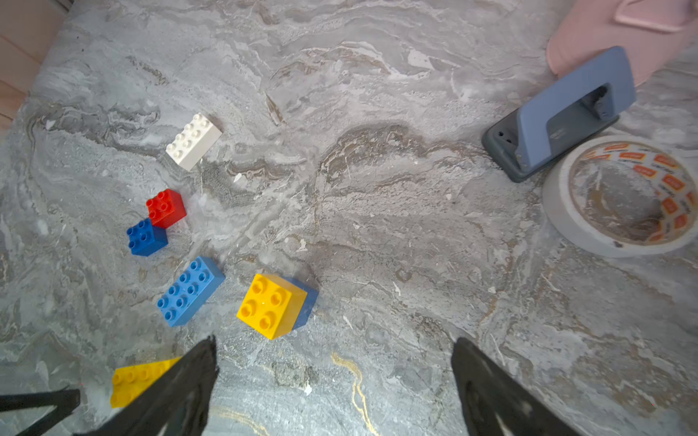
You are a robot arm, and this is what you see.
If the camera's view of one object were obstructed by the other after lining them up, which would be doing the obstructing, the yellow lego brick @ (272, 303) or the blue square brick @ (200, 280)?
=> The yellow lego brick
To correct an aim that landed on the blue square brick @ (200, 280) when the grey hole punch was the target, which way in the image should it move, right or left?
=> Right
Scanning this image left to right, as in English, would you reach the grey hole punch before or after the centre?
=> After
Splitting the photo down the middle, which half would be wrong to throw away if the blue square brick @ (200, 280) is needed, right or left?
=> Left
